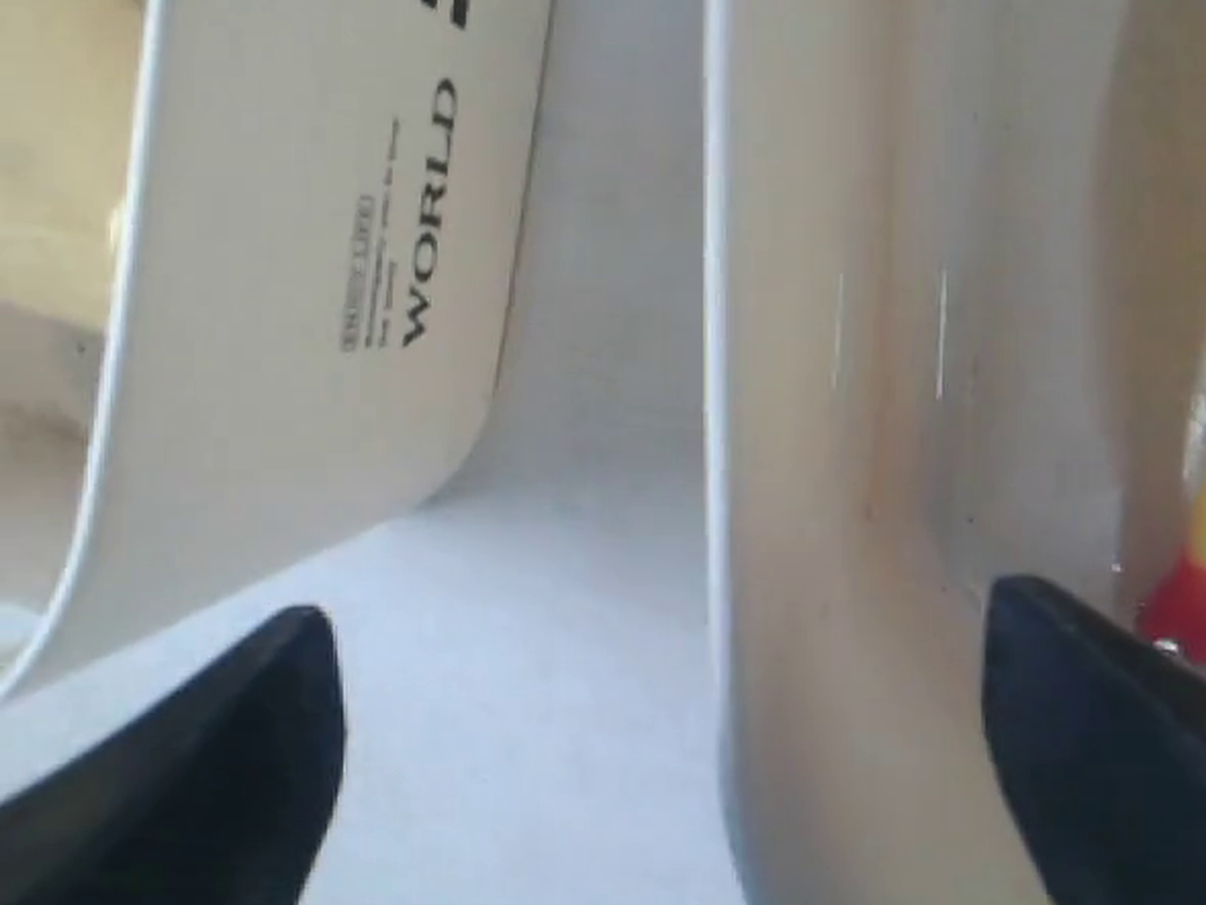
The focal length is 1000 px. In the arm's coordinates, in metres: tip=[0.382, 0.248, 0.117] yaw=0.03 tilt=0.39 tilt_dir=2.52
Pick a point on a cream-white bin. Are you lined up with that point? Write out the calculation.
Cream-white bin: pixel (988, 156)
Going straight down, the gripper lands at: (824, 465)
Error right in the image ≈ 0.034 m
Error up in the image ≈ 0.077 m
Image right, in the arm's axes = (cos(yaw), sin(yaw)) = (cos(0.03), sin(0.03)) = (1.000, 0.030)
Image up, in the arm's axes = (-sin(yaw), cos(yaw)) = (-0.030, 1.000)
Move = error right * image right + error up * image up = 0.034 * (1.000, 0.030) + 0.077 * (-0.030, 1.000) = (0.032, 0.078) m
Target = tip + move = (0.382, 0.248) + (0.032, 0.078) = (0.414, 0.326) m
Length of the move = sqrt(0.032^2 + 0.078^2) = 0.084 m
Lined up (within 0.02 m)? 0.084 >= 0.02, so no
